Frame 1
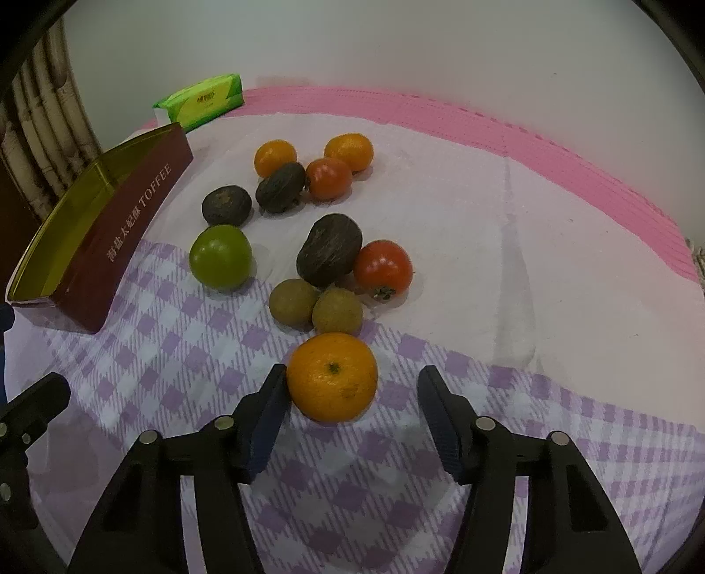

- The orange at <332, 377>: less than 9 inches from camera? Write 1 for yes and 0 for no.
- 1
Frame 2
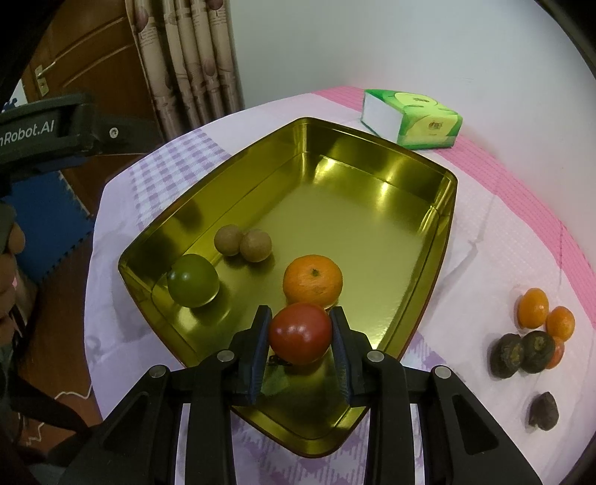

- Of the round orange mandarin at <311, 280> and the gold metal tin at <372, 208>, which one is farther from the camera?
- the gold metal tin
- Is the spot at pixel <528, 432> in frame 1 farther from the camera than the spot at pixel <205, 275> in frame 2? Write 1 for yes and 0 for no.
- 0
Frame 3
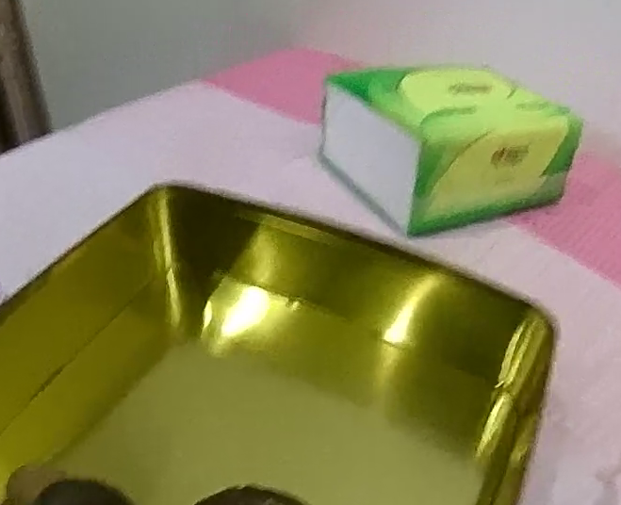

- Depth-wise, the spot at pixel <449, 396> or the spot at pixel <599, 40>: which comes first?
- the spot at pixel <449, 396>
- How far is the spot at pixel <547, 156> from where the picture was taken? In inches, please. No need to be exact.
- 13 inches
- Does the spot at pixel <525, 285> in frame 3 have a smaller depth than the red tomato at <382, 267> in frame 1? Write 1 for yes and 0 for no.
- 0
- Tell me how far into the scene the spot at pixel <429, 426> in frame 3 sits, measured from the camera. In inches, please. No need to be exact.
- 8 inches
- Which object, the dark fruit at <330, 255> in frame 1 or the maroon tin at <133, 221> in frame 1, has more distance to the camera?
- the maroon tin
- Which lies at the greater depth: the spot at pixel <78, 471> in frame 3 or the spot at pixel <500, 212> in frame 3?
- the spot at pixel <500, 212> in frame 3
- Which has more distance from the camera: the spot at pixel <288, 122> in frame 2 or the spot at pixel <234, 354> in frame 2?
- the spot at pixel <288, 122> in frame 2
